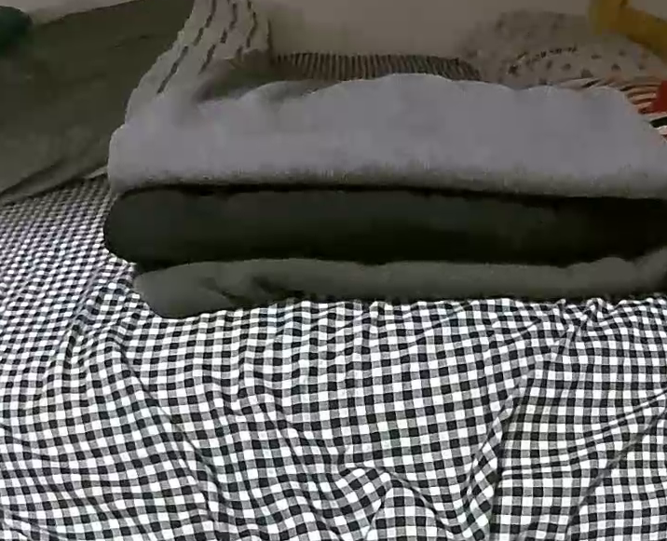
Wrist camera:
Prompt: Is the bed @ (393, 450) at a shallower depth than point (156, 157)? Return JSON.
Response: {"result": true}

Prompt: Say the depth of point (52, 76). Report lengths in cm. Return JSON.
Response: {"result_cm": 96.9}

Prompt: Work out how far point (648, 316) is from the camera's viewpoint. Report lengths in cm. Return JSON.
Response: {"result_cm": 43.6}

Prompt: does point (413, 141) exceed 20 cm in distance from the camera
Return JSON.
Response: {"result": true}

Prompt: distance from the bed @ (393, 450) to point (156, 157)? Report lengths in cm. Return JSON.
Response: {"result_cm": 31.9}

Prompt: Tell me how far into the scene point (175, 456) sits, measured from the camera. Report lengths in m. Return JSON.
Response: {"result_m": 0.376}

